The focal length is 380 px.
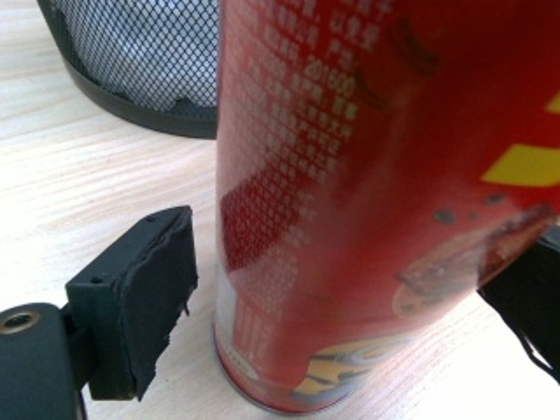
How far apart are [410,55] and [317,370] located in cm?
8.8

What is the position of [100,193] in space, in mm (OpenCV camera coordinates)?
(-88, -8, 194)

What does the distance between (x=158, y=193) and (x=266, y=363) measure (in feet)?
0.392

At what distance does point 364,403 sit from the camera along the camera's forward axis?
0.149 meters

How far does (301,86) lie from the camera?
0.041 meters

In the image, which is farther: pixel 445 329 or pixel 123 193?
pixel 123 193

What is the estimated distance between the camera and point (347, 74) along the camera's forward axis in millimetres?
42

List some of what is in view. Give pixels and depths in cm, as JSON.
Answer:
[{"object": "can", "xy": [357, 175], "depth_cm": 4.3}]

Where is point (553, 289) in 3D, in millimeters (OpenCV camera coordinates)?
(53, 15, 69)

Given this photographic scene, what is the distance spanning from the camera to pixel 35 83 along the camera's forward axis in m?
0.236

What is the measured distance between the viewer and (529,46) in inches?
1.11

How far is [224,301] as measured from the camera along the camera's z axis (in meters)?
0.091

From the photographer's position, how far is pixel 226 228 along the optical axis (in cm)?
7.2

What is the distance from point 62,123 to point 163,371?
151 millimetres

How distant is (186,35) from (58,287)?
0.125m

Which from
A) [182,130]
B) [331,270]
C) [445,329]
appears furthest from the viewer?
[182,130]

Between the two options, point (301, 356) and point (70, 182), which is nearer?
point (301, 356)

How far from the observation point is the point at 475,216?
0.164 ft
